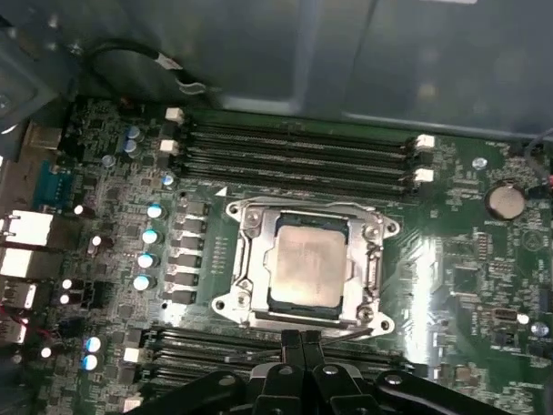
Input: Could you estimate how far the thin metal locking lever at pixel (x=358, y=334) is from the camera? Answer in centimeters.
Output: Around 20.0 centimeters
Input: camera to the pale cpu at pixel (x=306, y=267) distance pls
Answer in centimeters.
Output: Around 20.2 centimeters
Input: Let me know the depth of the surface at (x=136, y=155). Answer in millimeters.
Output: Around 222 millimeters
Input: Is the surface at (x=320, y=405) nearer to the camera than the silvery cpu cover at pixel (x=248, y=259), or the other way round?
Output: The surface at (x=320, y=405)
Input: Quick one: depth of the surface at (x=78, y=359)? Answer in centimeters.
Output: Around 20.1 centimeters
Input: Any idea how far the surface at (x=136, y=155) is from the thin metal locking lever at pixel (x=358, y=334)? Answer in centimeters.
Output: Around 16.9 centimeters
